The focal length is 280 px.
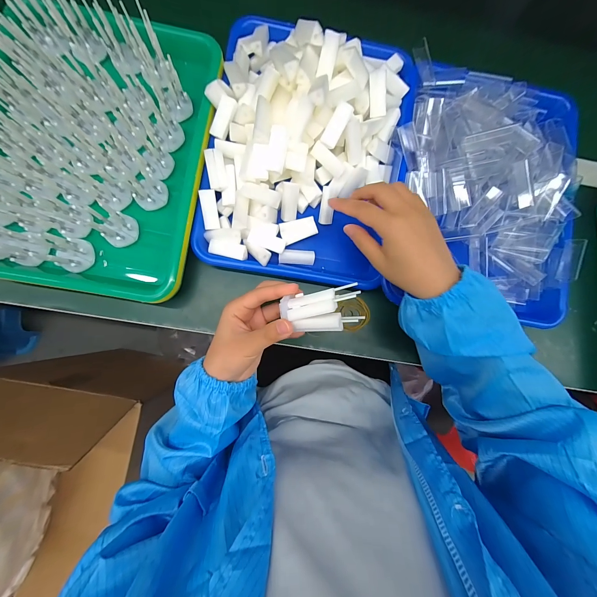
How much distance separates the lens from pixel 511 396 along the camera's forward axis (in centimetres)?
28.4

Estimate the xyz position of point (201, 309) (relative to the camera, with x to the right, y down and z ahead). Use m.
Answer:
(-0.125, 0.014, 0.358)

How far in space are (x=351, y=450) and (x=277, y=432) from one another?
0.095 metres

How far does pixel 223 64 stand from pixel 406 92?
0.234 meters

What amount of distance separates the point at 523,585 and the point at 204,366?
29.5cm

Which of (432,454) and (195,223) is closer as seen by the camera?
(432,454)

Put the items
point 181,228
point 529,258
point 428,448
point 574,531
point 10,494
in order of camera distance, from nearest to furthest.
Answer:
1. point 574,531
2. point 428,448
3. point 181,228
4. point 529,258
5. point 10,494

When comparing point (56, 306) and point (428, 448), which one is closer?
point (428, 448)

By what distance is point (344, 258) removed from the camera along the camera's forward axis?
1.221 feet

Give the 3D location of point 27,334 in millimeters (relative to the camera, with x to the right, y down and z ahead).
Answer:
(-941, 125, 965)

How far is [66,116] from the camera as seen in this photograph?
1.027 ft

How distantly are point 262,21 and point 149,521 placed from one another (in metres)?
0.586

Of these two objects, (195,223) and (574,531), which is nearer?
(574,531)

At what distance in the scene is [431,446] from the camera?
0.287 metres

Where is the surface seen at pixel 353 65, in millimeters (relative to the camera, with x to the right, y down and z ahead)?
(62, -262, 312)

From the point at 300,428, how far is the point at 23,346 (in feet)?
3.730

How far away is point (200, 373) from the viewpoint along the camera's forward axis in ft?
0.943

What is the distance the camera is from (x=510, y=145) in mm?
328

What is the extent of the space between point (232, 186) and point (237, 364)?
212 mm

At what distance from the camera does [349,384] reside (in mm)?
441

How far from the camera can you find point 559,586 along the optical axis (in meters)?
0.189

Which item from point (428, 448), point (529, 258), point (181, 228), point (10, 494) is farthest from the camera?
point (10, 494)

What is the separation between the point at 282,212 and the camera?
359mm
